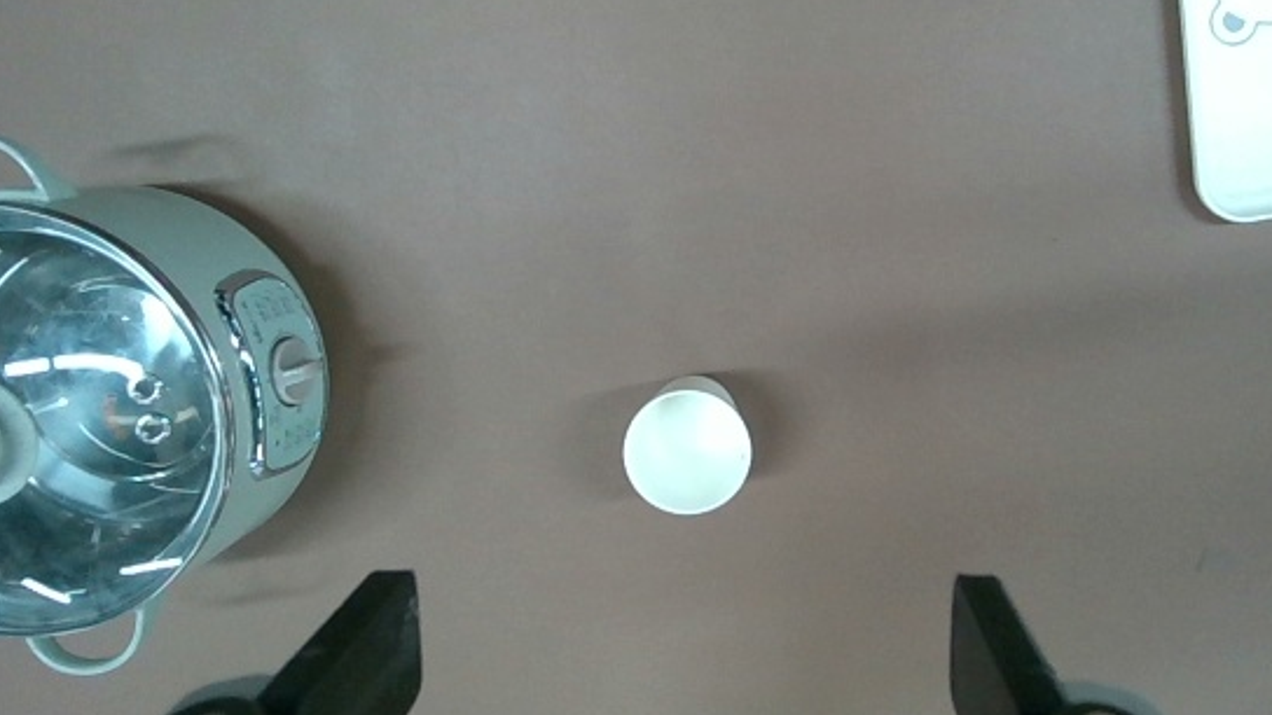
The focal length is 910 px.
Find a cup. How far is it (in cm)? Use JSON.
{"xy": [688, 447], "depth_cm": 54.3}
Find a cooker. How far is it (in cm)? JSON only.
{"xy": [127, 414], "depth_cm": 55.6}
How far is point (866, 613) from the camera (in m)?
0.647
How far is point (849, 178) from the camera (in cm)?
60.7
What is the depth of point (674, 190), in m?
0.607
